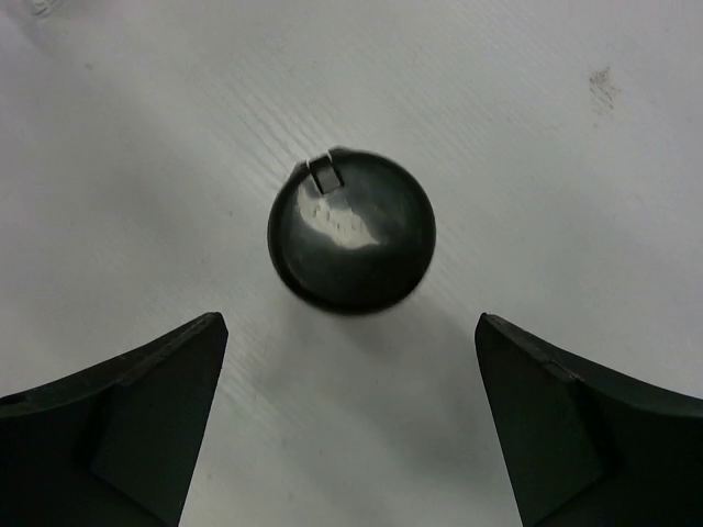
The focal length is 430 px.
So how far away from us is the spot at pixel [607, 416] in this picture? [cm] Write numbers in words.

Seven centimetres

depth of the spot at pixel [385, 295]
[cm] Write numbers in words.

Ten centimetres

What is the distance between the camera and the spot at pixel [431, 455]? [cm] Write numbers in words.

Twenty centimetres

